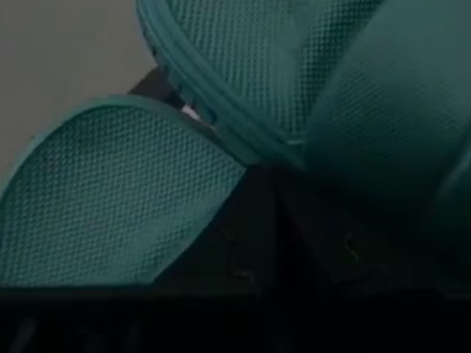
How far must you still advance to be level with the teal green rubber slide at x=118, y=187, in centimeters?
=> 3.2 centimeters
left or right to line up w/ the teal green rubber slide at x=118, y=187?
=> left
